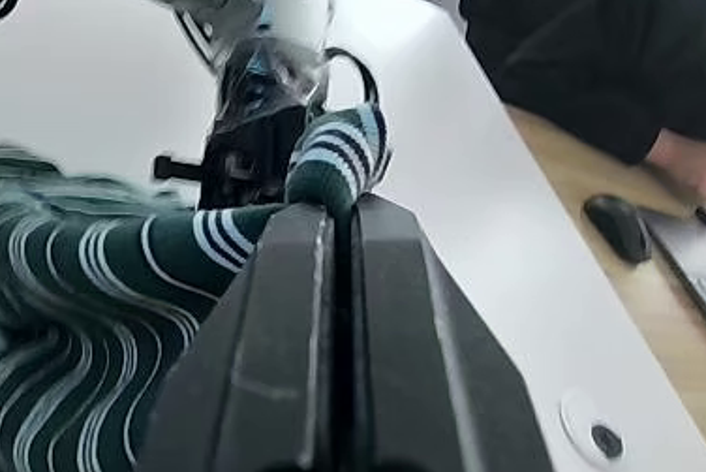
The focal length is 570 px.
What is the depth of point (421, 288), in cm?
6.8
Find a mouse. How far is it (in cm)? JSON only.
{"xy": [618, 220], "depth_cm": 73.1}
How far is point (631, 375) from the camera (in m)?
0.531
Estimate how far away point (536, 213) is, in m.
0.684
